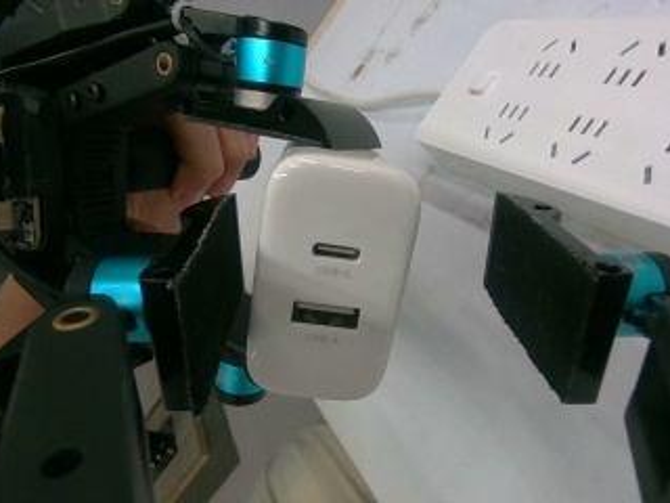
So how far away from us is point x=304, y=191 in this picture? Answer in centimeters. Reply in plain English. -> It's 7.7 centimetres away.
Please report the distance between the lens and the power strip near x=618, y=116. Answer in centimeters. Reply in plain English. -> 18.7 centimetres or so.
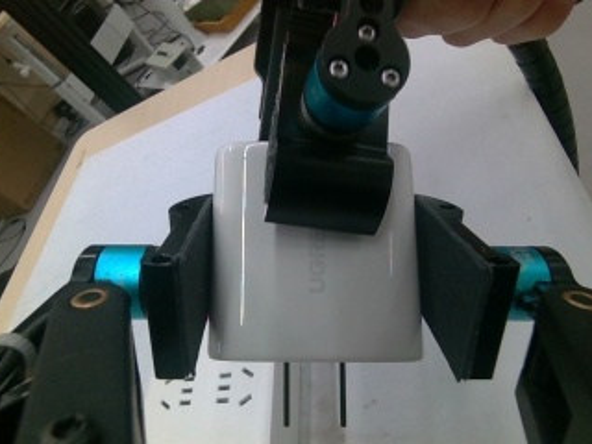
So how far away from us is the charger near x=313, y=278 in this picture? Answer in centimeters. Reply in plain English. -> It's 9.1 centimetres away.
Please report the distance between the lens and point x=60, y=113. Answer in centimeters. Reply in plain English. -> 267.7 centimetres or so.
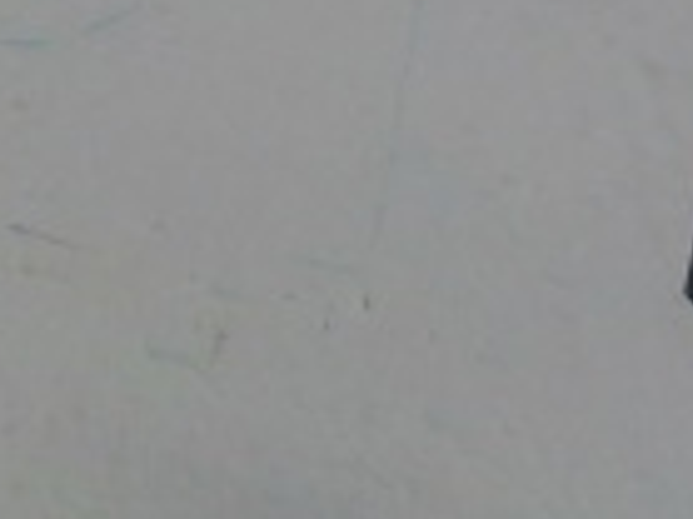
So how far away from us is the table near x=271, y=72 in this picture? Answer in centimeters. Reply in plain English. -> It's 26.0 centimetres away.
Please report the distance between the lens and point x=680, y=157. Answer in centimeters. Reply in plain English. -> 26.3 centimetres or so.
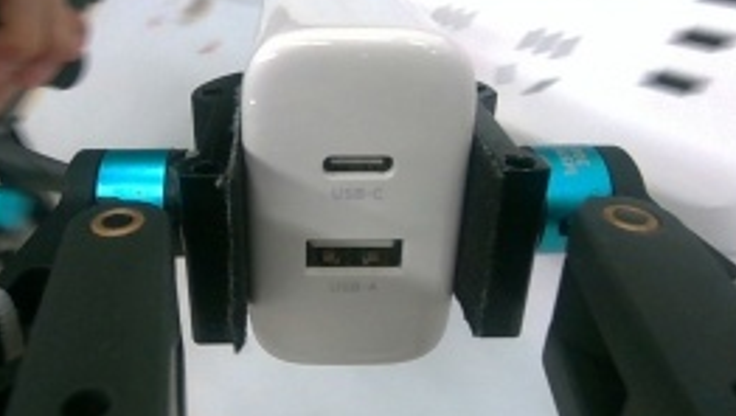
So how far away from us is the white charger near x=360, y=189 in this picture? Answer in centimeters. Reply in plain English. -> It's 8.9 centimetres away.
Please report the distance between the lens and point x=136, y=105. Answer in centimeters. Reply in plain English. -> 40.4 centimetres or so.
